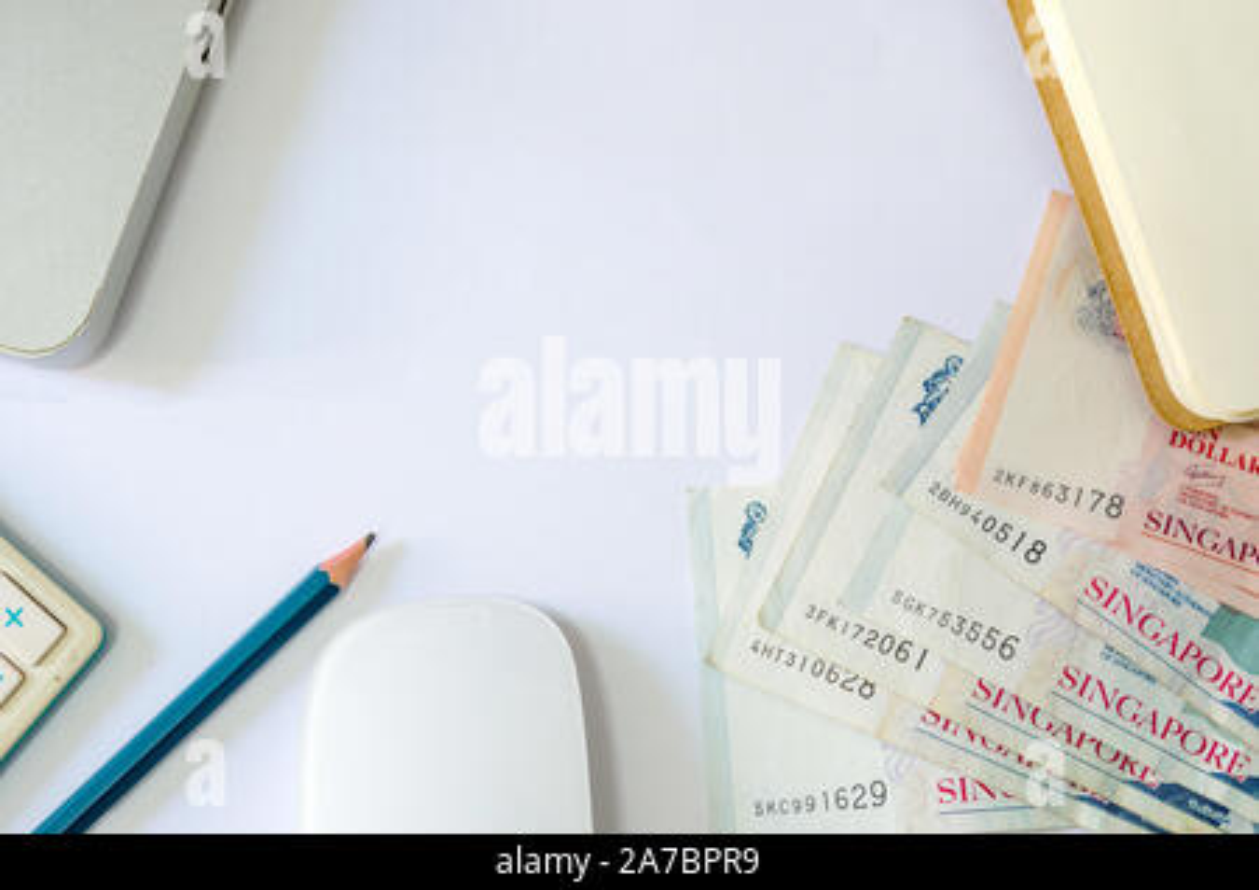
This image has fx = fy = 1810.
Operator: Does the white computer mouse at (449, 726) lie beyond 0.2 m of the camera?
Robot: Yes
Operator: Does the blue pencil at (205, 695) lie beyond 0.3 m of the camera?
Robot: Yes
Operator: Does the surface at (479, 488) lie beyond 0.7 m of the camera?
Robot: No
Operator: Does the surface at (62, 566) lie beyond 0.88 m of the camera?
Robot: No
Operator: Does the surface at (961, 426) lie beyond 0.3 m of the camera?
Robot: Yes
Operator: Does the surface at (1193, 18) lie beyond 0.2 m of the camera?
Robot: Yes
